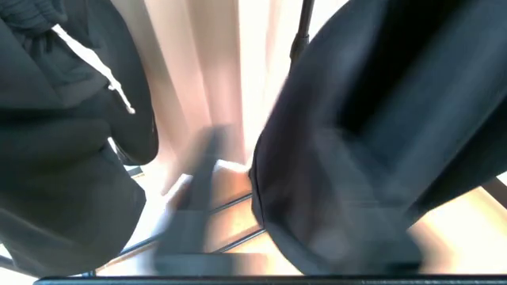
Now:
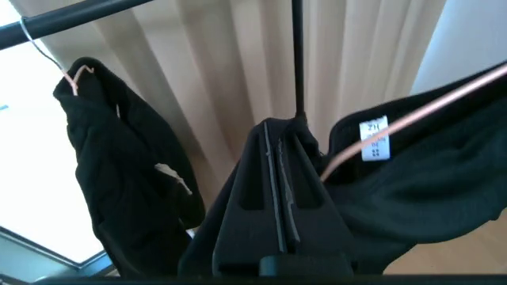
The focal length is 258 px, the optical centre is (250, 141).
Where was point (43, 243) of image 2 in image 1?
out of view
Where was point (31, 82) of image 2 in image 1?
out of view
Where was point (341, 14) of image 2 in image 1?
out of view
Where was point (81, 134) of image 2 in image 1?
out of view
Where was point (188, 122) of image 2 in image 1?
[153, 28]
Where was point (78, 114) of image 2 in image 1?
out of view
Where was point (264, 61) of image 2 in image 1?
out of view
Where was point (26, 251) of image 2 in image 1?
out of view
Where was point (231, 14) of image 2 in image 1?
out of view
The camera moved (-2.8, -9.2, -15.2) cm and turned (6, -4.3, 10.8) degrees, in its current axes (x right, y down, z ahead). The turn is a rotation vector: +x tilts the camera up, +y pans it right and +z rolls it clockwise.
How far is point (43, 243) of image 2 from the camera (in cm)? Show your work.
Match in image 1: out of view, so can't triangulate
Depth by eye ≈ 104.5 cm
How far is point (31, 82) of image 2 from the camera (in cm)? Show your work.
Match in image 1: out of view, so can't triangulate
Depth by eye ≈ 64.4 cm
